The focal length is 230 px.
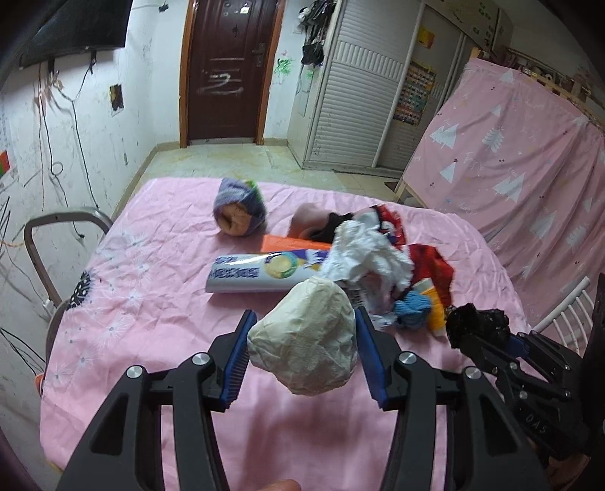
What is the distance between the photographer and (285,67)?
1698 mm

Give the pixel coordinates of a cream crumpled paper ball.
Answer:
[306, 348]

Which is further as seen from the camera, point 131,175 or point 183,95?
point 183,95

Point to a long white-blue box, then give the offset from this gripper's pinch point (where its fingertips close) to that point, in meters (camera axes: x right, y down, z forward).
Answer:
(261, 274), offset (-0.032, -0.022, 0.042)

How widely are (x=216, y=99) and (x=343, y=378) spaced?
8.265 ft

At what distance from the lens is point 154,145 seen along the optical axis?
6.029ft

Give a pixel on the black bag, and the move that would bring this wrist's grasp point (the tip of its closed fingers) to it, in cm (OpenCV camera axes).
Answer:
(477, 327), offset (12.8, 1.7, 0.0)

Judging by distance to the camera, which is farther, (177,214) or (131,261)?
(177,214)

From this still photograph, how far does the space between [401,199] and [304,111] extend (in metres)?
1.15

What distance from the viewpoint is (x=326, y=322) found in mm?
95

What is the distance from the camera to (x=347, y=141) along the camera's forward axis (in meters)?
1.90

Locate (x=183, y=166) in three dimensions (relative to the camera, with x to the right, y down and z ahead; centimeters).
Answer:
(-106.6, -81.1, 175.4)

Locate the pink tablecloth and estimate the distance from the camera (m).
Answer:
(144, 302), 0.157 m

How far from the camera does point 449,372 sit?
68mm

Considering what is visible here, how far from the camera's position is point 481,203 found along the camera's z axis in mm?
1108

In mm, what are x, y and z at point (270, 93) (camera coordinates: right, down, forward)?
(-338, -1644, 1893)

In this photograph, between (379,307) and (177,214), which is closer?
(379,307)

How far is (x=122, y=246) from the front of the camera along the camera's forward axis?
18.9 cm

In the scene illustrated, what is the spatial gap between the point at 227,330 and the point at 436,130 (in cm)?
183.8

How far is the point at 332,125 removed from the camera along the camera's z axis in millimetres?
1750

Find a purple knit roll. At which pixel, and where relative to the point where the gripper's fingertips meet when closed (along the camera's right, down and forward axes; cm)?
(240, 208), offset (-5.9, -8.1, 7.8)

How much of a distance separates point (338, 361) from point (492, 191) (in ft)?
5.05
